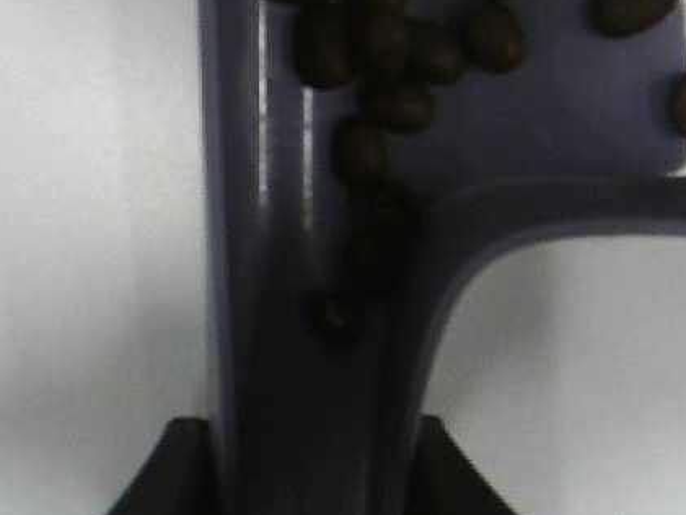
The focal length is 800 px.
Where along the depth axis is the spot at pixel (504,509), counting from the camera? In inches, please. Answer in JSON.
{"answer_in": 3.6}
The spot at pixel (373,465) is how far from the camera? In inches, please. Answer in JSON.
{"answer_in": 4.8}
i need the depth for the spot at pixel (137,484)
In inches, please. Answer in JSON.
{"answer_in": 3.7}
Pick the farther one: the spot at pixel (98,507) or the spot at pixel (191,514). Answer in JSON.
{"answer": "spot at pixel (98,507)"}
